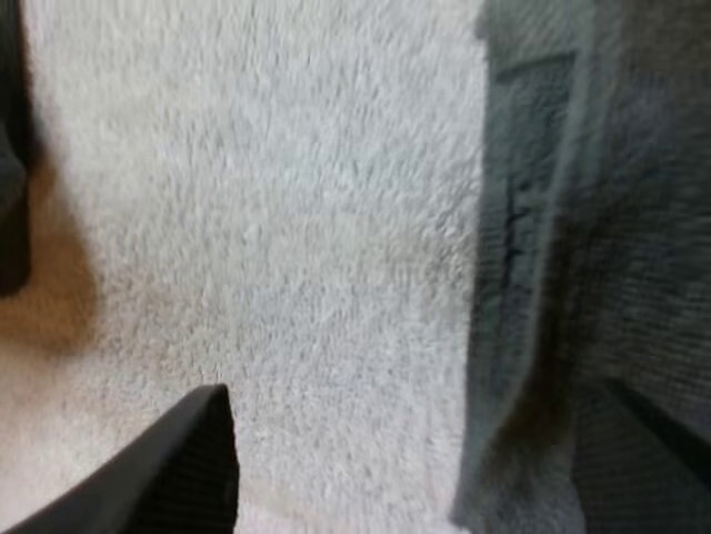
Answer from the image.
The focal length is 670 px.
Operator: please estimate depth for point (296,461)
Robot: 244 mm
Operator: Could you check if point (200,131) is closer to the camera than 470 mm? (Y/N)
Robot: Y
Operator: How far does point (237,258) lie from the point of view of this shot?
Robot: 247 mm
